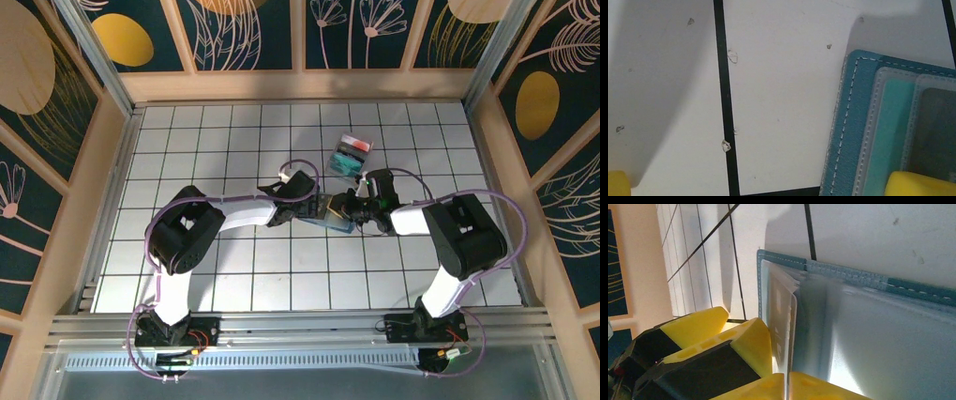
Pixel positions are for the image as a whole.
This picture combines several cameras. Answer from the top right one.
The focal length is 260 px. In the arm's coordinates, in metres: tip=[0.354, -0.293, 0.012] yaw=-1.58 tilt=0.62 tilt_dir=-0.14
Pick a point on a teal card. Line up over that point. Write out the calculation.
Teal card: at (891, 120)
Going straight down, the gripper lands at: (756, 181)
Gap right in the image ≈ 0.053 m
Gap up in the image ≈ 0.023 m
Image right, in the arm's axes = (cos(yaw), sin(yaw)) = (cos(-1.58), sin(-1.58)) = (-0.009, -1.000)
Image up, in the arm's axes = (-sin(yaw), cos(yaw)) = (1.000, -0.009)
Move = gap right × image right + gap up × image up = 0.053 × (-0.009, -1.000) + 0.023 × (1.000, -0.009) = (0.023, -0.053) m
Target = tip + move = (0.354, -0.293) + (0.023, -0.053) = (0.377, -0.346) m
Length of the move = √(0.023² + (-0.053)²) = 0.058 m
Lined up before the move (within 0.02 m)? 0.058 ≥ 0.02, so no
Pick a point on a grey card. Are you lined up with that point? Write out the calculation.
Grey card: at (944, 128)
Going straight down, the gripper lands at: (756, 181)
Gap right in the image ≈ 0.074 m
Gap up in the image ≈ 0.021 m
Image right, in the arm's axes = (cos(yaw), sin(yaw)) = (cos(-1.58), sin(-1.58)) = (-0.009, -1.000)
Image up, in the arm's axes = (-sin(yaw), cos(yaw)) = (1.000, -0.009)
Move = gap right × image right + gap up × image up = 0.074 × (-0.009, -1.000) + 0.021 × (1.000, -0.009) = (0.020, -0.074) m
Target = tip + move = (0.354, -0.293) + (0.020, -0.074) = (0.374, -0.367) m
Length of the move = √(0.020² + (-0.074)²) = 0.077 m
Lined up (within 0.02 m)? 0.077 ≥ 0.02, so no
